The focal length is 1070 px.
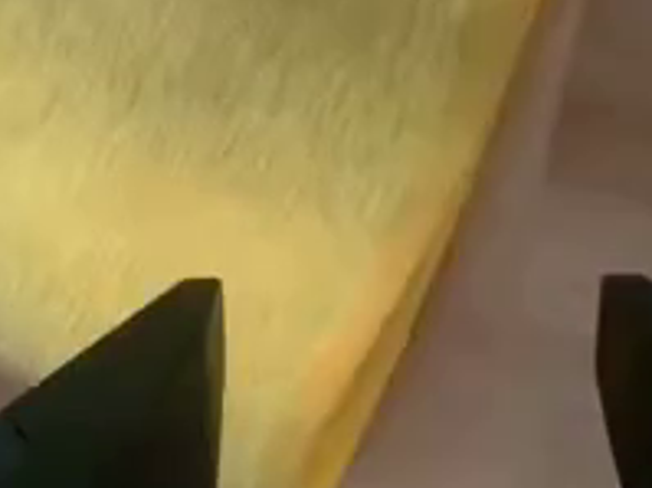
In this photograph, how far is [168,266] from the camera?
0.506 ft

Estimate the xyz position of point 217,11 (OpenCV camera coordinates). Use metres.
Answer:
(-0.014, -0.031, 0.140)

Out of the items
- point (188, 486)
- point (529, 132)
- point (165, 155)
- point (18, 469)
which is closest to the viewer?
point (18, 469)

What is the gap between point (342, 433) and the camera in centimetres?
14.9

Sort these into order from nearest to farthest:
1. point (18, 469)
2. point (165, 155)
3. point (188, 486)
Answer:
point (18, 469) → point (188, 486) → point (165, 155)

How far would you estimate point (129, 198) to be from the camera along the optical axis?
0.155m

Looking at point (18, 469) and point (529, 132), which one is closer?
point (18, 469)

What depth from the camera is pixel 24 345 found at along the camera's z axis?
0.172 meters

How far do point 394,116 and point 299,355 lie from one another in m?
0.036

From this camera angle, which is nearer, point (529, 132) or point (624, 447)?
point (624, 447)

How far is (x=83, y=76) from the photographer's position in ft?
0.501

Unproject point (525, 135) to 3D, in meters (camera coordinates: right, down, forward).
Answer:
(0.024, -0.013, 0.126)

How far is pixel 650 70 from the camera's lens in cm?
11.8

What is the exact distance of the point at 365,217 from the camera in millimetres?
139

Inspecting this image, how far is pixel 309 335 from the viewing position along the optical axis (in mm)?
146

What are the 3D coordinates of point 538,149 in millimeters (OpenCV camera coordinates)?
(25, -11, 126)

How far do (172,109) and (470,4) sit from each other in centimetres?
4.6

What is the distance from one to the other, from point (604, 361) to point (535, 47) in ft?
0.126

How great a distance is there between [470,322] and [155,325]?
5.6 cm

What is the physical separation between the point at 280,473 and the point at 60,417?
0.273ft

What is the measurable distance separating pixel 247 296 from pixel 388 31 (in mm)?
43

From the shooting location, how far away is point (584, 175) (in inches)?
4.91
